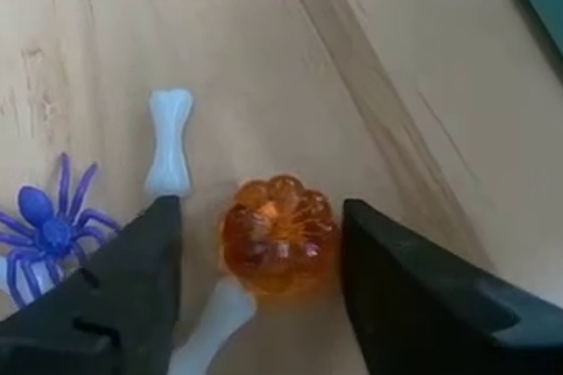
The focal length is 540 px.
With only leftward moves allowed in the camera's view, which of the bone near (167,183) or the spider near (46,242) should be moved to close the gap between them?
the bone
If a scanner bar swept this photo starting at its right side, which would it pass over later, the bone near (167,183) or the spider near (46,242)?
the spider
